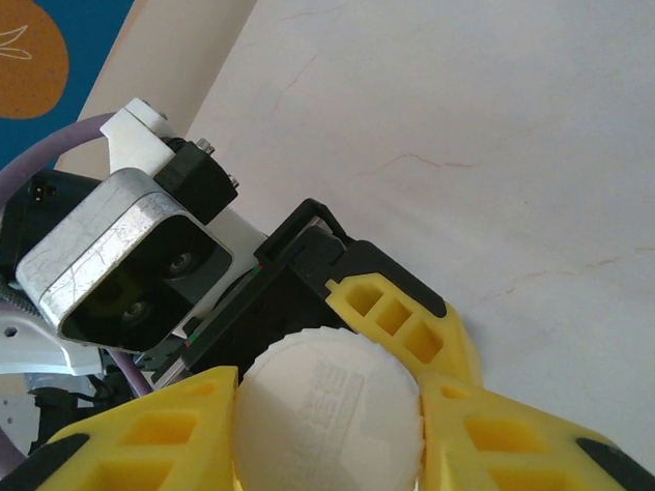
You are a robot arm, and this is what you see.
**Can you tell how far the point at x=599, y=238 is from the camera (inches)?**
10.6 in

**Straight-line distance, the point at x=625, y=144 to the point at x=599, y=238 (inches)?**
2.7 in

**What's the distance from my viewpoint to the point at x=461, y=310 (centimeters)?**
31.2 cm

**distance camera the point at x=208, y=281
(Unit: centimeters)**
13.9 cm

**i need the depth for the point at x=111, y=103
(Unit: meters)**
0.632 m

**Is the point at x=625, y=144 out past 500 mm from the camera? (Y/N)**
N

